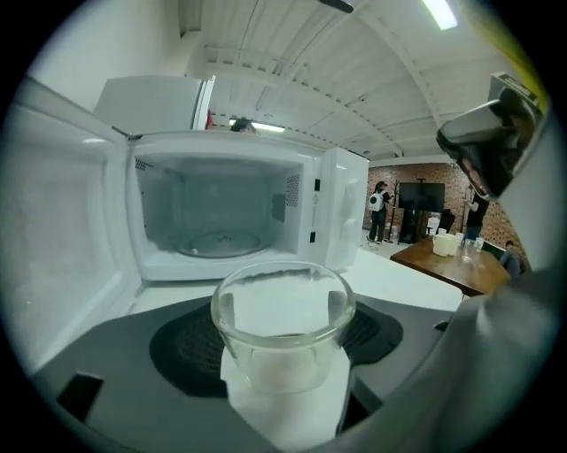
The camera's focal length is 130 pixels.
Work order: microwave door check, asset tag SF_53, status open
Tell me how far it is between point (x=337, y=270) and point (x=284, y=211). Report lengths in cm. 18.6cm
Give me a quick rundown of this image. A gripper holds a clear glass bowl or cup in front of an open white microwave, with a wooden table and people in the room behind.
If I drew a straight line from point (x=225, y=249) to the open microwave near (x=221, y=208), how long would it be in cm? 18.7cm
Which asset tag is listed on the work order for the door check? The asset tag is SF_53.
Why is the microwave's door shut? It isn't shut, the microwave door is swung open.
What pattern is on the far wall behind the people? Brick pattern
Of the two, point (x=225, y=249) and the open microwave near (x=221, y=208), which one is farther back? the open microwave near (x=221, y=208)
